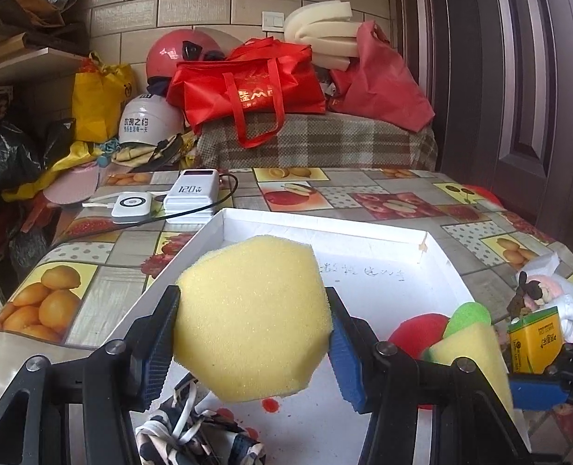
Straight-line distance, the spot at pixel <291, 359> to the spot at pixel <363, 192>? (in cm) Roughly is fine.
50cm.
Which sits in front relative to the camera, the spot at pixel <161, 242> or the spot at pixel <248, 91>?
The spot at pixel <161, 242>.
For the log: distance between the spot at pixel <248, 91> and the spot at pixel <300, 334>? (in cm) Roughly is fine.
68cm.
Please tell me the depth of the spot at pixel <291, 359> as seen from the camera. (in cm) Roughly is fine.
9cm.
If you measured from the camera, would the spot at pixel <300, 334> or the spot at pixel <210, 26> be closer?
The spot at pixel <300, 334>.
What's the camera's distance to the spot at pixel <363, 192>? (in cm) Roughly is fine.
55cm.
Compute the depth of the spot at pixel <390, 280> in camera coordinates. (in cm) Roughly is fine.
29cm.
